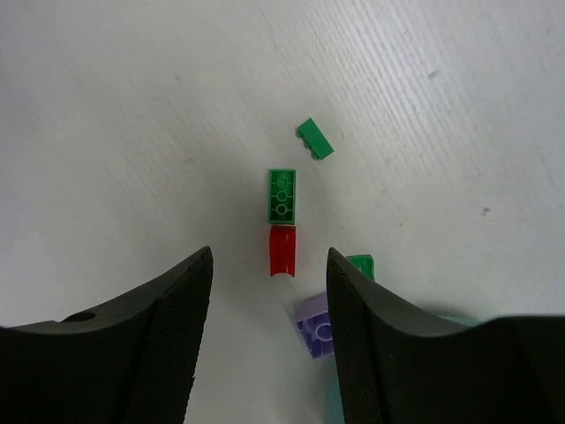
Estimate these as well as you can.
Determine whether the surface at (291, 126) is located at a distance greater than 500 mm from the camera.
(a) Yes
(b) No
b

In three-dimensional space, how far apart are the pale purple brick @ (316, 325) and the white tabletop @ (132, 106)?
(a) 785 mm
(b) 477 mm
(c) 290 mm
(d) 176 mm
d

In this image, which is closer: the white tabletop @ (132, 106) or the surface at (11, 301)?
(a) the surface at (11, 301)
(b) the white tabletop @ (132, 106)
b

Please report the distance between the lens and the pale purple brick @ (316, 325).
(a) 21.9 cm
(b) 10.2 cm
a

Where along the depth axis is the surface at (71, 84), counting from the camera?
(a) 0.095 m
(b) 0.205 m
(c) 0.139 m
b

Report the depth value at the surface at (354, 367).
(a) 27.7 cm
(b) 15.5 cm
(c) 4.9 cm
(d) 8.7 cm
d

